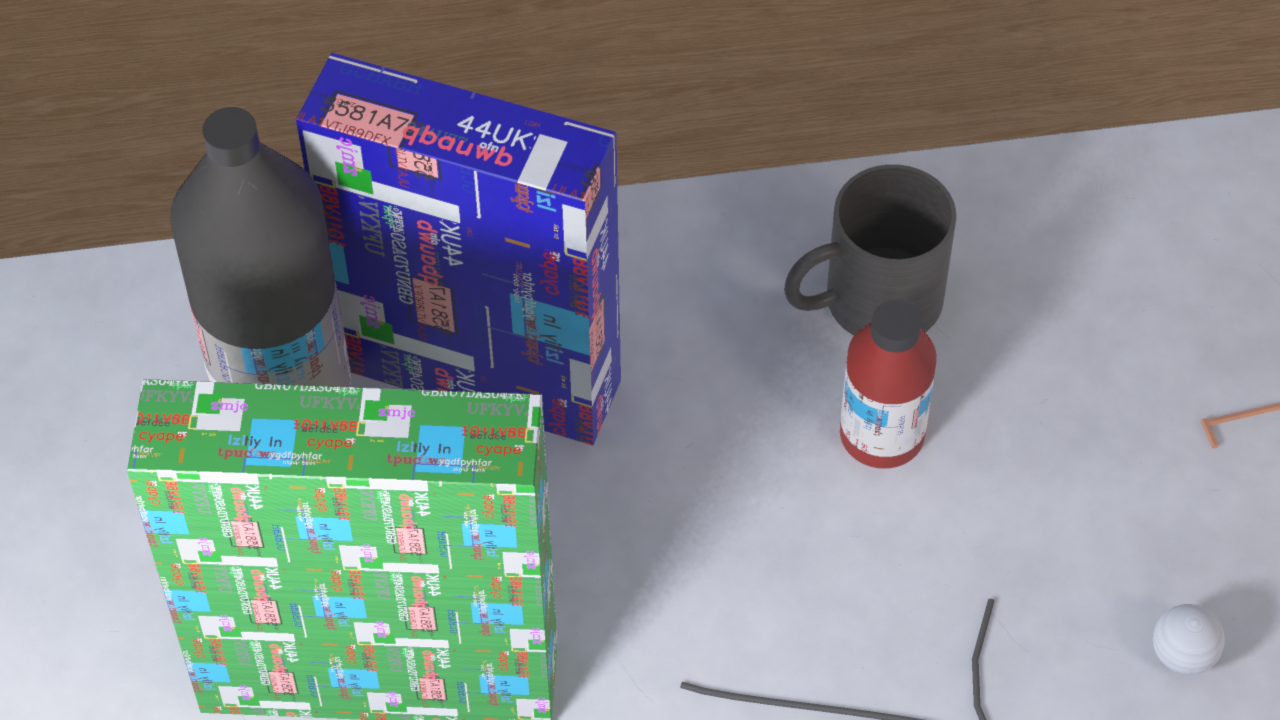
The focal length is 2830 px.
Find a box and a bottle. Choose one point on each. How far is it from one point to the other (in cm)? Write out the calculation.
Box: pixel (351, 548), depth: about 153.4 cm
Bottle: pixel (258, 262), depth: about 160.8 cm
Offset across the image: about 16.9 cm
Depth offset = 160.8 - 153.4 = 7.4 cm
Total distance = sqrt(offset across the image^2 + depth offset^2) = sqrt(16.9^2 + 7.4^2) = 18.4 cm
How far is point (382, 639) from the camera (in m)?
1.622
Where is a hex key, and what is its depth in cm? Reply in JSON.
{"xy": [1232, 417], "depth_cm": 182.3}
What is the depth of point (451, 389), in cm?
182.2
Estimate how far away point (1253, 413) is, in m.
1.826
